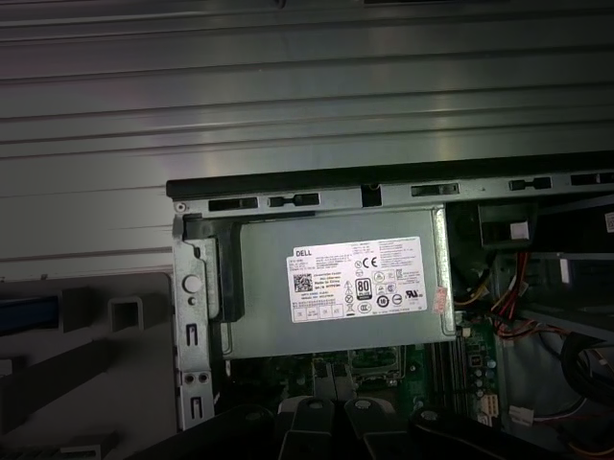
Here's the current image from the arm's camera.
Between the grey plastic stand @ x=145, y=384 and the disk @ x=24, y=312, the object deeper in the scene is the grey plastic stand.
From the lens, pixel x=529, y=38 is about 15.3 in away.
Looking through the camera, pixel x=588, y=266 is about 14.3 in away.
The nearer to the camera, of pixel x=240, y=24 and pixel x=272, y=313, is pixel x=272, y=313.
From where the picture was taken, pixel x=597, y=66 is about 15.3 in away.
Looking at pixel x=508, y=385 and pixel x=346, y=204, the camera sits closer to pixel x=346, y=204.
